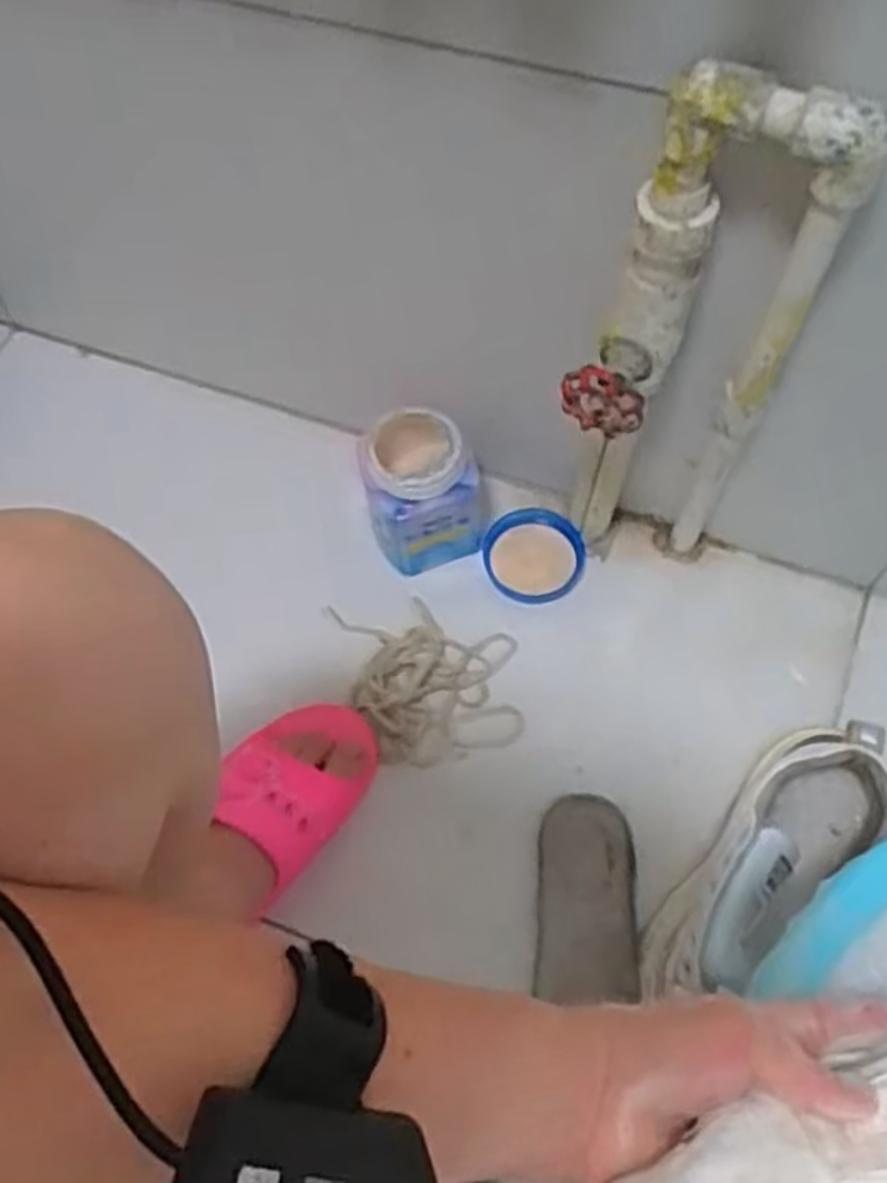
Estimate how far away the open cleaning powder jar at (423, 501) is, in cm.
73.7
